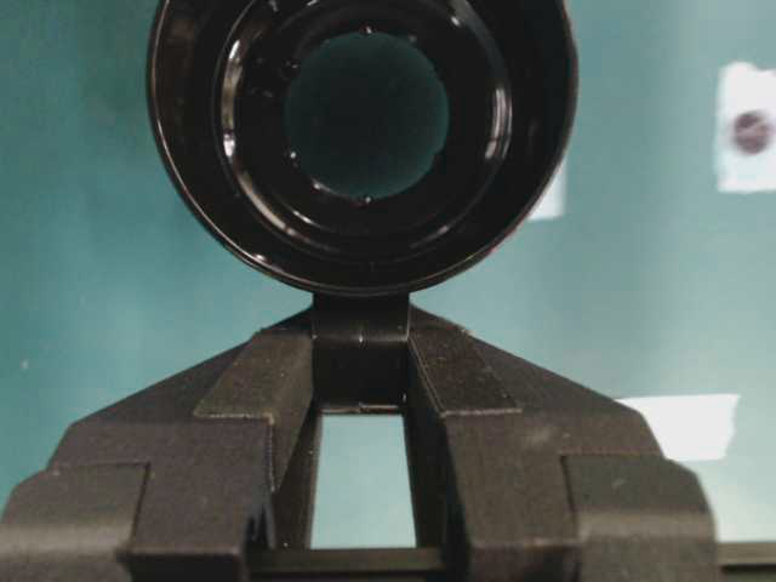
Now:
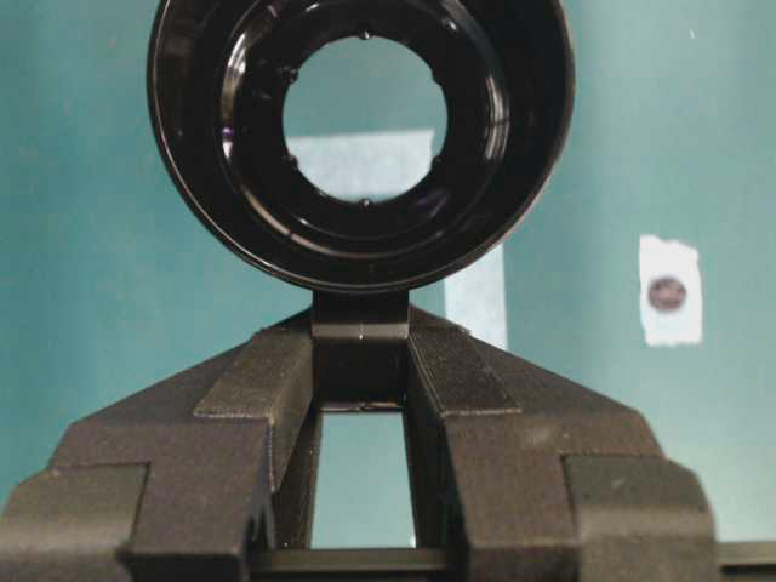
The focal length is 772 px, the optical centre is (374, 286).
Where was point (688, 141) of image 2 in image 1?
out of view
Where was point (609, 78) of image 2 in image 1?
out of view
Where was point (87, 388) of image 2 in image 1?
[72, 226]
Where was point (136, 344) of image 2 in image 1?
[129, 176]
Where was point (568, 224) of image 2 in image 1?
[640, 44]
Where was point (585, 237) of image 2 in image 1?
[659, 60]
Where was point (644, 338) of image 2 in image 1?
[720, 183]
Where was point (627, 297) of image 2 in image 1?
[704, 134]
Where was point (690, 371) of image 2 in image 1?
[770, 222]
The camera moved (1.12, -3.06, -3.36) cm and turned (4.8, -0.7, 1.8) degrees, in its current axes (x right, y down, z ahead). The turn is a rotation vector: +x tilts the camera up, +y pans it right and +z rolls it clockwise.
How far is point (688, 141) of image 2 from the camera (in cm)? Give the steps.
Same point in image 1: out of view, so can't triangulate
Depth by eye ≈ 24.0 cm
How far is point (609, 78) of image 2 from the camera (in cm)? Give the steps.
Same point in image 1: out of view, so can't triangulate
Depth by eye ≈ 24.0 cm
